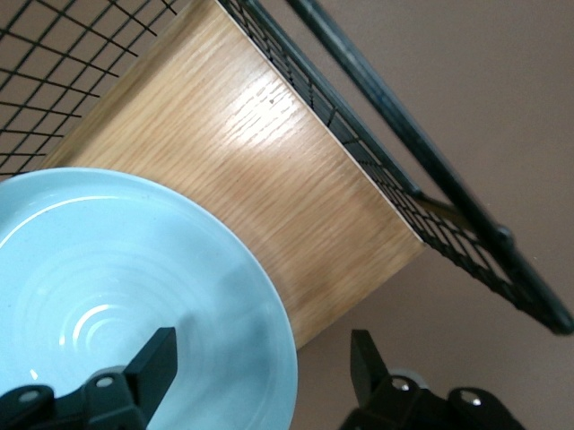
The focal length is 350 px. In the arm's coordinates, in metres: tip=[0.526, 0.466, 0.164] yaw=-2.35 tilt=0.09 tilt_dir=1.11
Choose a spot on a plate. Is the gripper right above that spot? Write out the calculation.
Plate: pixel (108, 305)
Where the gripper would land: (266, 342)
Error right in the image ≈ -0.081 m
Error up in the image ≈ 0.015 m
Image right, in the arm's axes = (cos(yaw), sin(yaw)) = (cos(-2.35), sin(-2.35)) = (-0.703, -0.711)
Image up, in the arm's axes = (-sin(yaw), cos(yaw)) = (0.711, -0.703)
Move = error right * image right + error up * image up = -0.081 * (-0.703, -0.711) + 0.015 * (0.711, -0.703) = (0.068, 0.047) m
New position = tip + move = (0.526, 0.466) + (0.068, 0.047) = (0.594, 0.513) m
Length of the move = sqrt(0.068^2 + 0.047^2) = 0.083 m
Lined up (within 0.02 m)? 0.083 >= 0.02, so no
